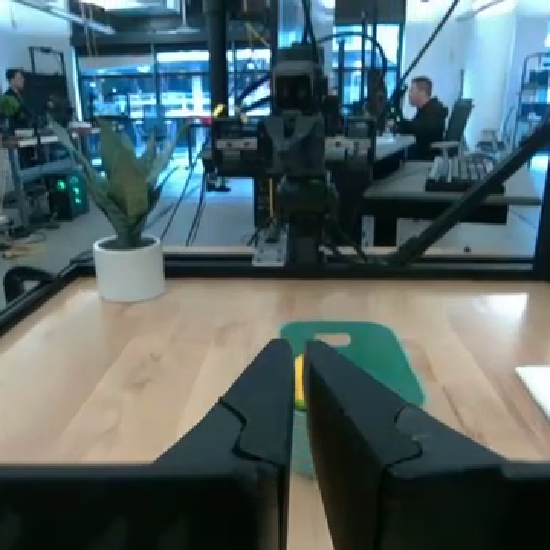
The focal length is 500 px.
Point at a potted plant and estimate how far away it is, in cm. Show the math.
Pixel: (124, 191)
Opposite edges: (111, 300), (118, 132)
Apparent size = √((118 − 111)² + (300 − 132)²) = 168 px
Physical size ≈ 22.2 cm
Distance from the camera = focal length × physical size ÷ apparent size = 500 × 22.2 ÷ 168 = 66.1 cm
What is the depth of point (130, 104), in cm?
431.7
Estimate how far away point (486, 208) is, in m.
0.975
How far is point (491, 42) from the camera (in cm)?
394.3
